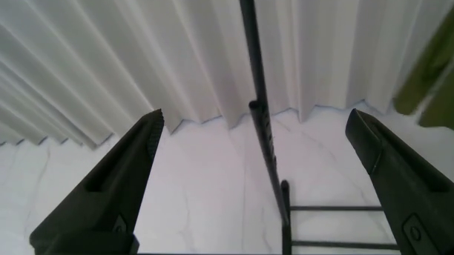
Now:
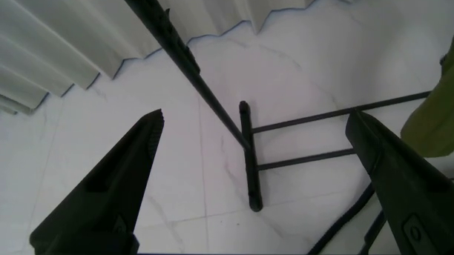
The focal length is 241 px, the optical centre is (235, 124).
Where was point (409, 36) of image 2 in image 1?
[431, 153]
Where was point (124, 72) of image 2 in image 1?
[180, 130]
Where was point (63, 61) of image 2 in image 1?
[138, 113]
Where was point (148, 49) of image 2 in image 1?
[207, 115]
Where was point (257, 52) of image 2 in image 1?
[299, 138]
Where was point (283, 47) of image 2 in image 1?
[322, 138]
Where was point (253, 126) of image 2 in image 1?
[291, 204]
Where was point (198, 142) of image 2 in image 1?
[241, 208]
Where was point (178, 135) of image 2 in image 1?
[223, 197]
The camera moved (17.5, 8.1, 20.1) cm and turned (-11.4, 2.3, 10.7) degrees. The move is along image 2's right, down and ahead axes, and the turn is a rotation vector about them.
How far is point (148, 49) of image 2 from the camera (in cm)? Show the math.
In image 1: (207, 115)
Lens distortion: small
Without the rotation = (207, 115) rotated by (11.4, -2.3, -10.7) degrees = (191, 73)
Disparity in x = 191 - 148 = 43 px
Pixels from centre = 191 - 235 = -44 px
Depth = (focal length * move right - pixels from centre * move ahead) / disparity = (241 * 17.5 - (-44) * 20.1) / 43 = (4217.5 - (-884.4)) / 43 = 5101.9 / 43 = 118.6 cm
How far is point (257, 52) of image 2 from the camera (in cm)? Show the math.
In image 1: (299, 138)
Lens distortion: small
Without the rotation = (299, 138) rotated by (11.4, -2.3, -10.7) degrees = (287, 79)
Disparity in x = 287 - 257 = 30 px
Pixels from centre = 287 - 235 = 52 px
Depth = (focal length * move right - pixels from centre * move ahead) / disparity = (241 * 17.5 - 52 * 20.1) / 30 = (4217.5 - 1045.2) / 30 = 3172.3 / 30 = 105.7 cm
